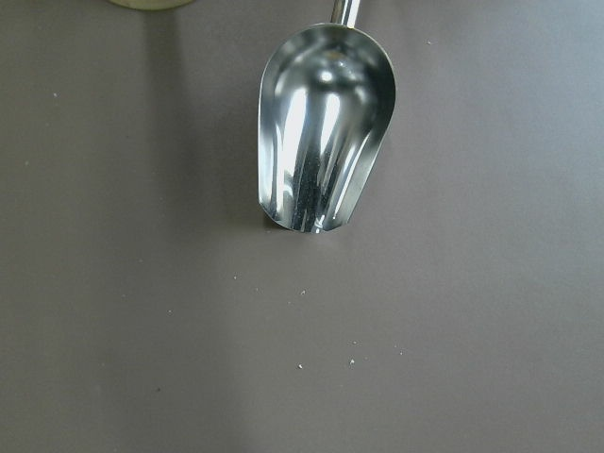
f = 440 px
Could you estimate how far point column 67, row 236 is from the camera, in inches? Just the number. 13.0
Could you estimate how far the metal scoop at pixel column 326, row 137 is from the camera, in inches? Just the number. 12.7
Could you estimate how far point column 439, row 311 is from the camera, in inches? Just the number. 13.4
